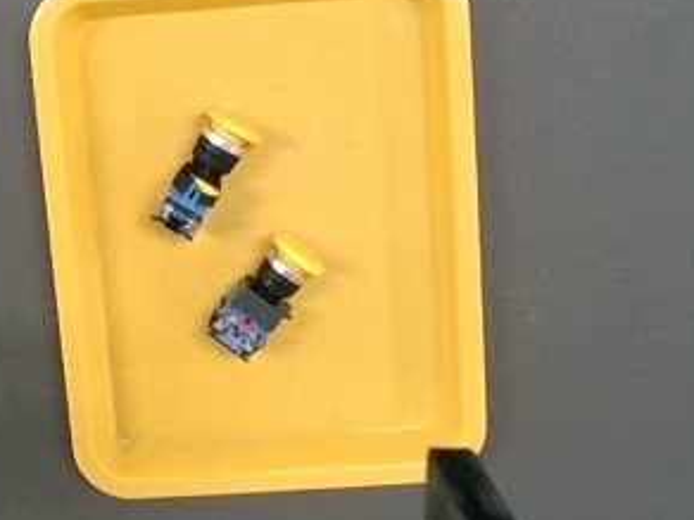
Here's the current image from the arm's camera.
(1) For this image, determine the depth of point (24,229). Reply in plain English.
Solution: Roughly 585 millimetres from the viewpoint.
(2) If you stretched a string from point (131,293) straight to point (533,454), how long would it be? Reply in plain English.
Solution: Just about 291 millimetres.
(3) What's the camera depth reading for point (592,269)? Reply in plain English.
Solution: Roughly 634 millimetres from the viewpoint.
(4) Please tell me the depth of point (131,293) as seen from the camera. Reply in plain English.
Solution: Point (131,293) sits about 602 millimetres away.
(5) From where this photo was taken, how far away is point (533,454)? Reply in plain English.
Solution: I'd estimate 662 millimetres.
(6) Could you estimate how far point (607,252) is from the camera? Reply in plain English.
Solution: Roughly 633 millimetres from the viewpoint.
